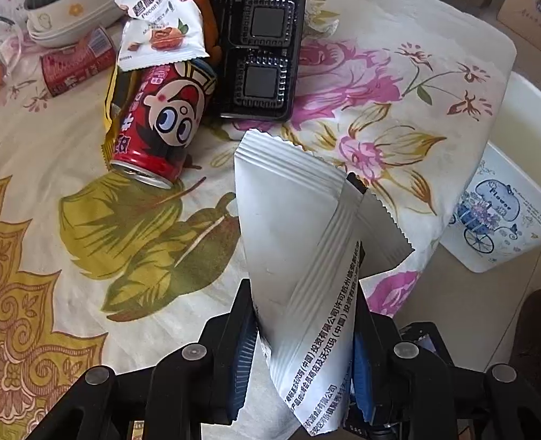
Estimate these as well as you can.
Am I right that the surface at (x=421, y=57) is closer to the camera than the surface at (x=125, y=141), or not? Reply YES or NO. NO
The surface at (x=127, y=317) and the surface at (x=262, y=250): which of them is farther from the lens? the surface at (x=127, y=317)
Tell me how far into the scene the surface at (x=351, y=311) sits, measured from the camera. Give it in m. 0.093 metres
What is the true 3D distance from the surface at (x=125, y=141) to the surface at (x=127, y=317)? Give it in m. 0.109 metres
Tell me the distance from the camera to the surface at (x=333, y=222). Give it in m. 0.096 metres
Determine the distance from the surface at (x=421, y=57) to the surface at (x=351, y=311). Give it in m. 0.321 metres
